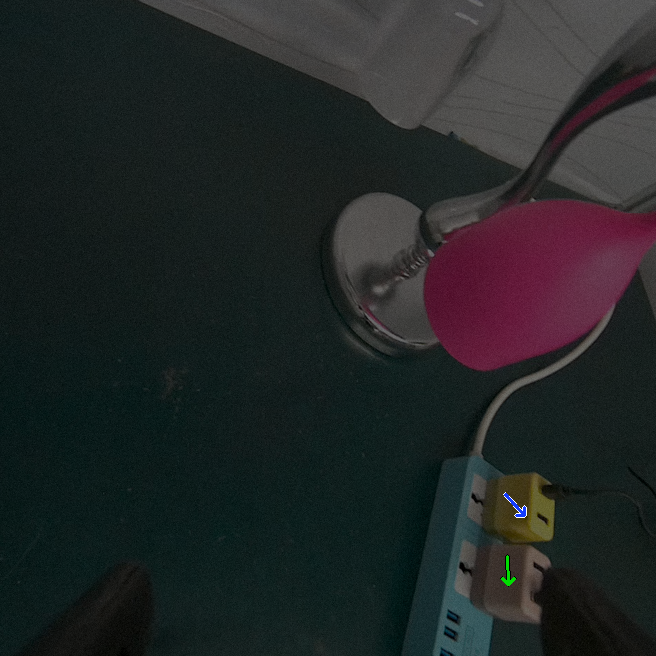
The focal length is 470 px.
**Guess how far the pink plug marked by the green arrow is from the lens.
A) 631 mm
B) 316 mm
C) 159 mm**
B

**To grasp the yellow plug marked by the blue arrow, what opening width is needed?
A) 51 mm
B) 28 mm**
A

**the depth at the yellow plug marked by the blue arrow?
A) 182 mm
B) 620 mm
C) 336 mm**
C

